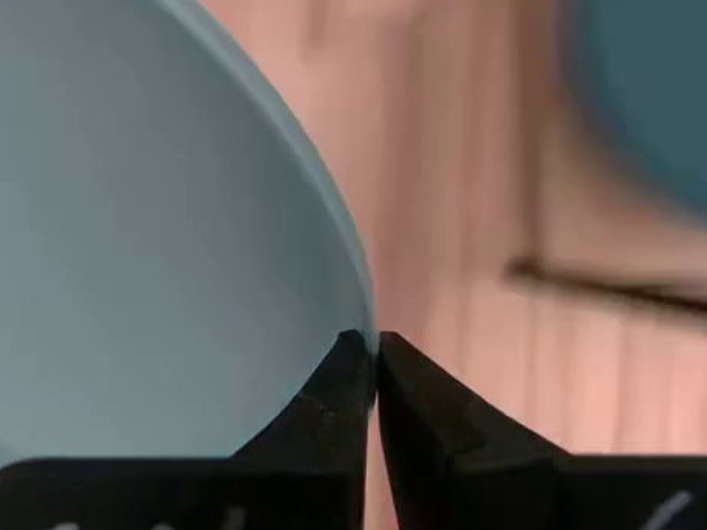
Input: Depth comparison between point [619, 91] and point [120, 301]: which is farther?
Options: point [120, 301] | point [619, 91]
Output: point [619, 91]
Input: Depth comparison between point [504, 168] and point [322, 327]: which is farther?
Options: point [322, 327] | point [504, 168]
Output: point [504, 168]
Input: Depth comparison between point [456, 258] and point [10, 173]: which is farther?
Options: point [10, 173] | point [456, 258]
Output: point [456, 258]
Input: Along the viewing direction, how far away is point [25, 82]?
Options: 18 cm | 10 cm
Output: 10 cm
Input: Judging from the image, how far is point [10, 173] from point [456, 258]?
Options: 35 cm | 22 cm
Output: 22 cm
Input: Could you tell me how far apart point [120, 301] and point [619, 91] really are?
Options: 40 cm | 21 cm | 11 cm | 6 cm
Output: 21 cm
